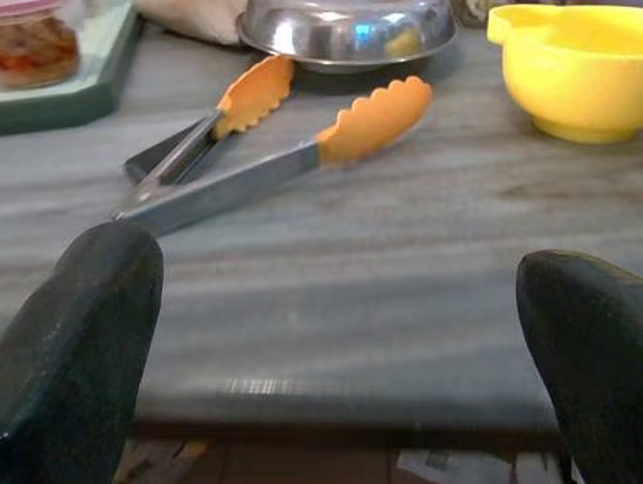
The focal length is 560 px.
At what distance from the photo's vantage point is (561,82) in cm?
28.7

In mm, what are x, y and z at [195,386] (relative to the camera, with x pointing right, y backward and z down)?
(-42, -189, 48)

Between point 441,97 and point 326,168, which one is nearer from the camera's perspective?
point 326,168

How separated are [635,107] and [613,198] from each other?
0.052m

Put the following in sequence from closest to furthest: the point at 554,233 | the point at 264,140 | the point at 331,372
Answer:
the point at 331,372 < the point at 554,233 < the point at 264,140

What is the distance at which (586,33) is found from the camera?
0.353 m

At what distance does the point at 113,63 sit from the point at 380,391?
356mm

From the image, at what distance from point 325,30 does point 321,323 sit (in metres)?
0.247

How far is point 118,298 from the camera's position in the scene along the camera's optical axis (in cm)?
7.8

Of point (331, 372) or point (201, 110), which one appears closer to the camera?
point (331, 372)

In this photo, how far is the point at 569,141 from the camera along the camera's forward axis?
32.2 centimetres

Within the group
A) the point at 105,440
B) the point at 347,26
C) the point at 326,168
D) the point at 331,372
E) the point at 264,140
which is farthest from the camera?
the point at 347,26

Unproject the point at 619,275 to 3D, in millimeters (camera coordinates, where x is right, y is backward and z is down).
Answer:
(43, -83, 5)

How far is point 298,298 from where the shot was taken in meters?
0.222

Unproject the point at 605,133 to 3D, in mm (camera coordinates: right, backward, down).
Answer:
(156, -308, -60)

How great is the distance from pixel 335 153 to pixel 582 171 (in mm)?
130

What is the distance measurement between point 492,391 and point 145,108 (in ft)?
1.039

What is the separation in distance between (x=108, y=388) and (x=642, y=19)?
1.233 feet

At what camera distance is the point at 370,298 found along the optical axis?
0.724 ft

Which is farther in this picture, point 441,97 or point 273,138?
point 441,97

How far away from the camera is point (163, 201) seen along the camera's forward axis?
25.4 cm

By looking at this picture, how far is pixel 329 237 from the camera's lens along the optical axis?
10.02 inches

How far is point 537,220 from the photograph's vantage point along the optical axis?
26.0cm
